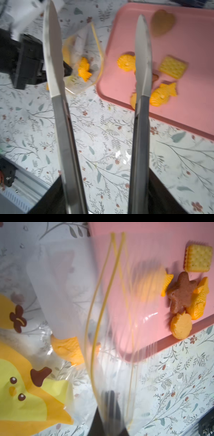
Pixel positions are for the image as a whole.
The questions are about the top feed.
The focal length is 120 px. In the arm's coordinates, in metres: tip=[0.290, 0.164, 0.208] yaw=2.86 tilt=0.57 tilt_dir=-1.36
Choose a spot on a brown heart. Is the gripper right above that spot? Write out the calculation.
Brown heart: at (163, 22)
Spot straight below the gripper: (134, 131)
Gap right in the image ≈ 0.062 m
Gap up in the image ≈ 0.222 m
Image right, in the arm's axes = (cos(yaw), sin(yaw)) = (cos(2.86), sin(2.86)) = (-0.961, 0.278)
Image up, in the arm's axes = (-sin(yaw), cos(yaw)) = (-0.278, -0.961)
Move = gap right · image right + gap up · image up = 0.062 · (-0.961, 0.278) + 0.222 · (-0.278, -0.961) = (-0.121, -0.196) m
Target = tip + move = (0.290, 0.164) + (-0.121, -0.196) = (0.169, -0.032) m
Length of the move = √((-0.121)² + (-0.196)²) = 0.230 m
Lined up (within 0.02 m)? 0.230 ≥ 0.02, so no
